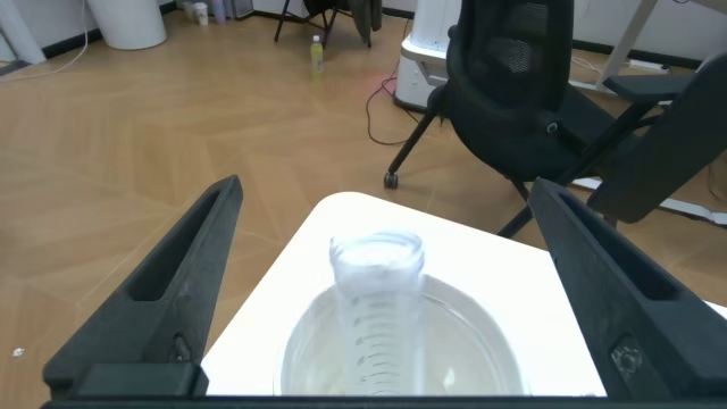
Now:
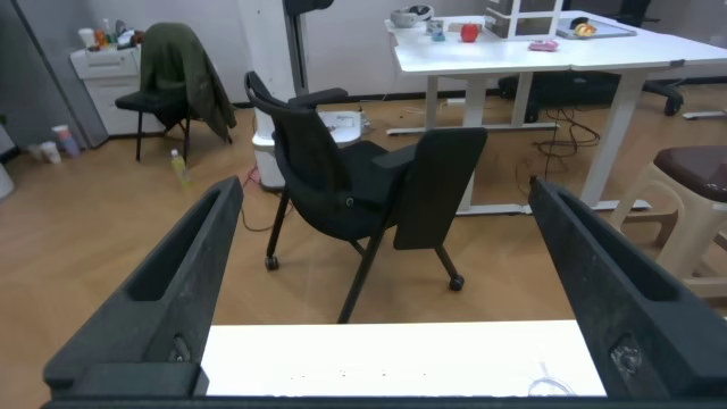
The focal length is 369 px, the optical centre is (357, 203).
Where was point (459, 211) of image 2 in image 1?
hidden
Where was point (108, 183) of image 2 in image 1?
[244, 56]
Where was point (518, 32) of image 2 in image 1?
out of view
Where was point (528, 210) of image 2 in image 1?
[719, 220]
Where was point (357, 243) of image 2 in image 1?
[523, 186]
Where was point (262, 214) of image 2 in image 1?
[391, 129]
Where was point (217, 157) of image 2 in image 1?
[352, 58]
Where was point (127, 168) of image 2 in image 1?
[264, 47]
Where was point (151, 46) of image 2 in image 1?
out of view
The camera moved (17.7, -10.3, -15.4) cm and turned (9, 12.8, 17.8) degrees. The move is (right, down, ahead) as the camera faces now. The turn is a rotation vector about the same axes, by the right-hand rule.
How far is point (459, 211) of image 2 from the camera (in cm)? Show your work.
Same point in image 1: hidden, so can't triangulate
Depth by eye ≈ 172.9 cm
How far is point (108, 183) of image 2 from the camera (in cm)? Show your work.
Same point in image 1: (244, 56)
Lens distortion: small
Without the rotation = (244, 56) rotated by (-9, -12.8, -17.8) degrees = (119, 163)
Disparity in y = 163 - 183 = -20 px
Pixels from centre = 163 - 203 = -40 px
Depth = (focal length * move down - pixels from centre * move ahead) / disparity = (369 * (-10.3) - (-40) * (-15.4)) / (-20) = (-3800.7 - 616) / (-20) = -4416.7 / (-20) = 220.8 cm
